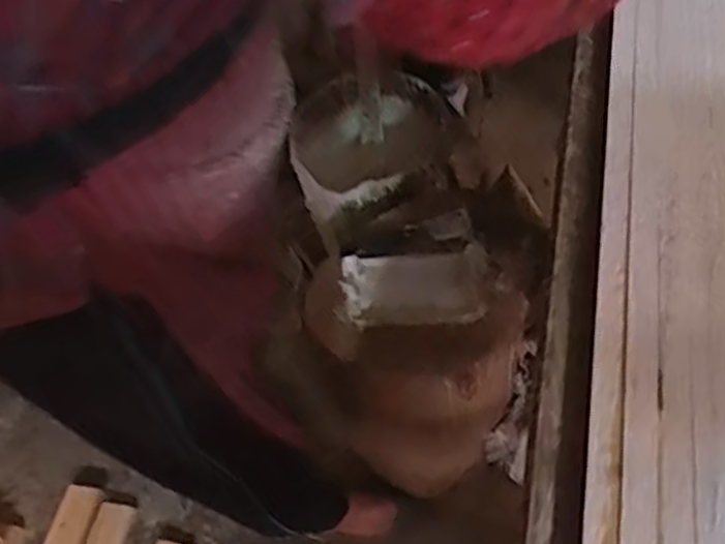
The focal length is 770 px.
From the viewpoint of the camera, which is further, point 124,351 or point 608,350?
point 124,351

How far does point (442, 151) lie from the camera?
1.302 meters

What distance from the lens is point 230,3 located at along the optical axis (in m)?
0.548

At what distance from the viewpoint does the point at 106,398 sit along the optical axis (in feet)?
2.252

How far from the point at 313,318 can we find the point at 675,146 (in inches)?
23.72

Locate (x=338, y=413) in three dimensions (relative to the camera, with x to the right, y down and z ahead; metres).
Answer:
(-0.035, 0.207, 1.126)

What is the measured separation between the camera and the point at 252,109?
602 mm

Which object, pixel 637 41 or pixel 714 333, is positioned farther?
pixel 637 41

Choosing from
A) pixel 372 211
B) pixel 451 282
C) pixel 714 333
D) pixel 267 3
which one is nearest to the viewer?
pixel 714 333

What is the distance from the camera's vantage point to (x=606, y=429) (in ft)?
1.467

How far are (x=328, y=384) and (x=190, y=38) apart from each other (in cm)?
63.1

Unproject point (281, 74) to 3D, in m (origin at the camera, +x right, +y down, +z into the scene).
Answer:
(-0.065, -0.159, 0.621)

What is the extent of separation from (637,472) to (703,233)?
0.181 metres

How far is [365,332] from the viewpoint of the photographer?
1025 mm

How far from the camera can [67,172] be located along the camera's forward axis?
500mm

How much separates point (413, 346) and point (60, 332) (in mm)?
562

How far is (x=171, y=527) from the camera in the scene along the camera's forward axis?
1333 mm

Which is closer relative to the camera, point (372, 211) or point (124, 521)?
point (372, 211)

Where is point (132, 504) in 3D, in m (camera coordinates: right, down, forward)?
(-0.415, 0.420, 1.388)

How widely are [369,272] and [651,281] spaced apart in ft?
2.073

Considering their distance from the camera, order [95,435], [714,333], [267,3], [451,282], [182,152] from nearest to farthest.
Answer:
[714,333] < [182,152] < [267,3] < [95,435] < [451,282]

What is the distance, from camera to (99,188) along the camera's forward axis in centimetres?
50.4

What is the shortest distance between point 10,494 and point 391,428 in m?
0.812
